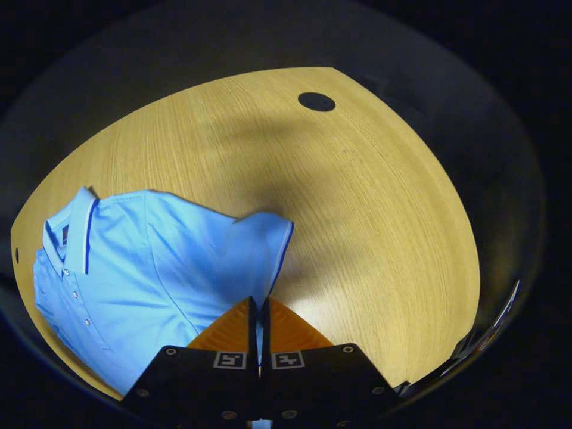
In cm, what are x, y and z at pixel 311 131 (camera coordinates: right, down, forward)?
(3.4, -11.4, 21.3)

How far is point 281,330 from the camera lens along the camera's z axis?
92mm

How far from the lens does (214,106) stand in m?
0.219

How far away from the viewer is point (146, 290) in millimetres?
135

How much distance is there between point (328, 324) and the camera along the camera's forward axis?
0.146m

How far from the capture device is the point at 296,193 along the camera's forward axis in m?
0.184

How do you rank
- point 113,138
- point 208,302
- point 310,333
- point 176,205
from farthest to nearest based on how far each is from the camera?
point 113,138 > point 176,205 > point 208,302 > point 310,333

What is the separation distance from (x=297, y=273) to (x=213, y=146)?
0.583 ft

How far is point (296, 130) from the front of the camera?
212 mm

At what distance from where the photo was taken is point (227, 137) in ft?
0.658

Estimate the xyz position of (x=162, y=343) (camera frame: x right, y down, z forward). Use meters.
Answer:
(-0.116, 0.148, 0.117)

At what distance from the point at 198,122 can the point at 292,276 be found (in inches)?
9.44

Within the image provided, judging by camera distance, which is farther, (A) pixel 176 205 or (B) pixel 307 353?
(A) pixel 176 205

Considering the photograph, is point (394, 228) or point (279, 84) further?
point (279, 84)

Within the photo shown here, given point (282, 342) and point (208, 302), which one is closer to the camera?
point (282, 342)

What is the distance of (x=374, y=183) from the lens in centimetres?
19.7

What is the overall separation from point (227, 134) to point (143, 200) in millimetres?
131

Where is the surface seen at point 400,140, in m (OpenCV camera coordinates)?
(0.176, -0.123, 0.229)

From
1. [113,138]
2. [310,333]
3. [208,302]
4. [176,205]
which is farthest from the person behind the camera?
[113,138]

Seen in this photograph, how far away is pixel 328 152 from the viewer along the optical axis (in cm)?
20.5

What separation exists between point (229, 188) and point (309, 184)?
0.261 feet

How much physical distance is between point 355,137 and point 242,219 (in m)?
0.183

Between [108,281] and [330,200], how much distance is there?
0.862 ft
